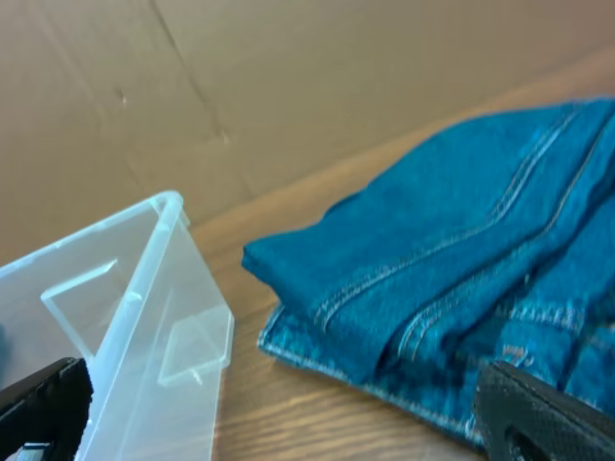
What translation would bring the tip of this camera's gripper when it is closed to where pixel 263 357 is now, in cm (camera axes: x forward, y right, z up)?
(25.6, -3.2, -7.3)

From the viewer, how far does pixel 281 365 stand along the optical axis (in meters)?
0.33

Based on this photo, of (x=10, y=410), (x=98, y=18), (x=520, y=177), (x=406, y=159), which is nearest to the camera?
(x=10, y=410)

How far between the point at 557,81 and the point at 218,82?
436mm

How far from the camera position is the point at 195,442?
303mm

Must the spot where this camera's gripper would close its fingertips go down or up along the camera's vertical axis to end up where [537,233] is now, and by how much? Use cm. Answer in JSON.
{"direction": "up", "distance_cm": 3.2}

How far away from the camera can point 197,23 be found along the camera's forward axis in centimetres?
52.0

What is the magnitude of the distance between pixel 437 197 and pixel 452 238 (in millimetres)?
65

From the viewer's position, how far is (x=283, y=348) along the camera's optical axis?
0.30 m

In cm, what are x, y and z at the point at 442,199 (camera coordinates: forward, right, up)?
(34.5, 10.9, 2.6)

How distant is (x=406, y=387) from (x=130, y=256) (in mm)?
273

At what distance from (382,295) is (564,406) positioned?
179 millimetres

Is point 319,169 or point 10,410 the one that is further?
point 319,169

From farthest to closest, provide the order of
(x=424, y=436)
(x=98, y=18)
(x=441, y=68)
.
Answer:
(x=441, y=68)
(x=98, y=18)
(x=424, y=436)

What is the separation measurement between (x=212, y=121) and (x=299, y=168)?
0.14m

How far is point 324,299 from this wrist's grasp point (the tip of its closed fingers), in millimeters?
162

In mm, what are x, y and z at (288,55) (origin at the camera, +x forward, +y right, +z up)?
(546, -25, 231)

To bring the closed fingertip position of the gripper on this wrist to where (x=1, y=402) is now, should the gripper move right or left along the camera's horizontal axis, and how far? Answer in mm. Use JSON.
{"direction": "left", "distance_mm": 45}

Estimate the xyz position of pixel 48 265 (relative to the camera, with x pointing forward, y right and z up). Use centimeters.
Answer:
(38.6, -25.1, -3.4)

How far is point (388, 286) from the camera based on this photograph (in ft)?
0.84

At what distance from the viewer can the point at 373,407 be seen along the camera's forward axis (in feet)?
0.90

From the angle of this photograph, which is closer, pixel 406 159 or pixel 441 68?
pixel 406 159

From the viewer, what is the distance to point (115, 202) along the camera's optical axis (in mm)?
626

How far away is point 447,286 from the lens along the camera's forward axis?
247mm

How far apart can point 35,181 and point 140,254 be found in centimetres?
34.5

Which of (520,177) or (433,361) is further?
(520,177)

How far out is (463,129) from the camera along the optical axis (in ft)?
1.28
